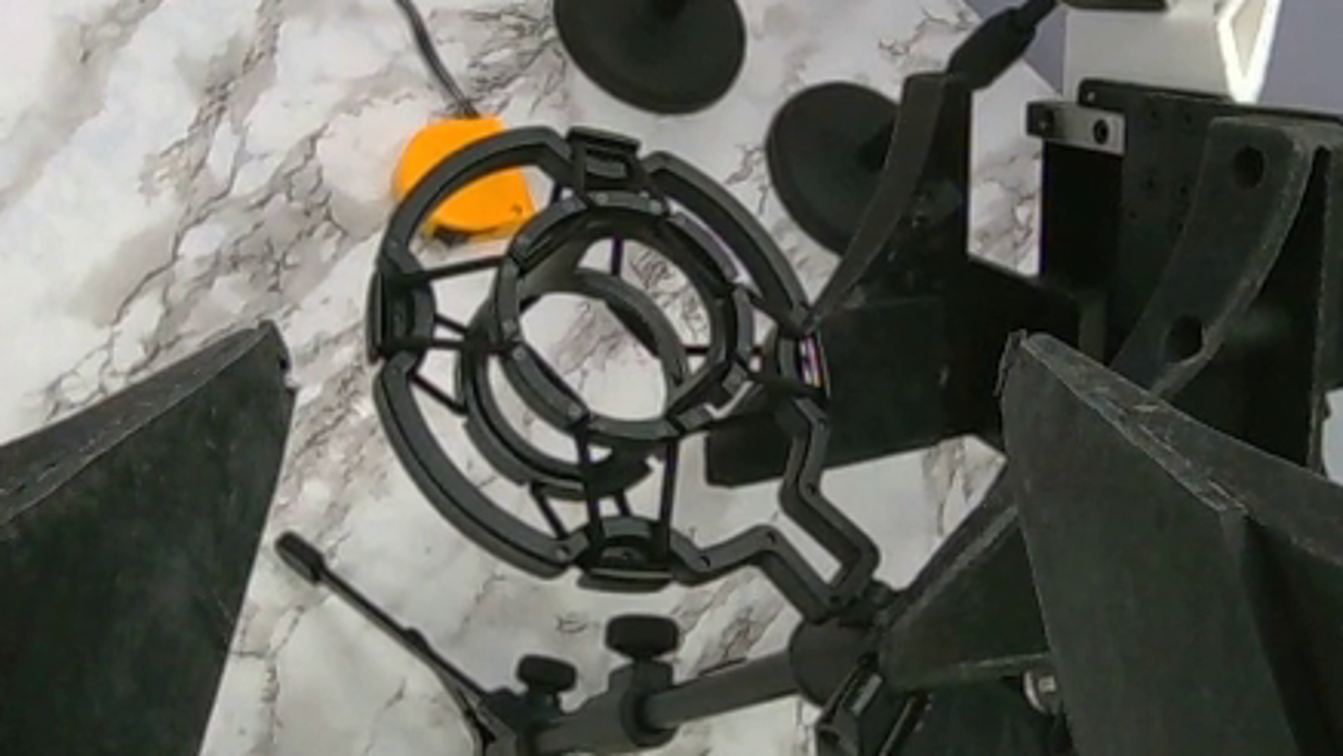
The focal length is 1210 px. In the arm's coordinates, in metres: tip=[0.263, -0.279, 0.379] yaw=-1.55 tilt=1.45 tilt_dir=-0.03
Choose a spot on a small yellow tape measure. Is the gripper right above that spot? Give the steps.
Small yellow tape measure: at (484, 213)
Going straight down, the gripper lands at: (464, 547)
Error right in the picture ≈ 0.053 m
Error up in the picture ≈ 0.226 m
Picture right, in the arm's axes = (cos(yaw), sin(yaw)) = (cos(-1.55), sin(-1.55)) = (0.021, -1.000)
Picture up, in the arm's axes = (-sin(yaw), cos(yaw)) = (1.000, 0.021)
Move = error right · picture right + error up · picture up = 0.053 · (0.021, -1.000) + 0.226 · (1.000, 0.021) = (0.227, -0.048) m
New position = tip + move = (0.263, -0.279) + (0.227, -0.048) = (0.490, -0.327) m
Length of the move = √(0.227² + (-0.048)²) = 0.232 m
Lined up (within 0.02 m)? 0.232 ≥ 0.02, so no
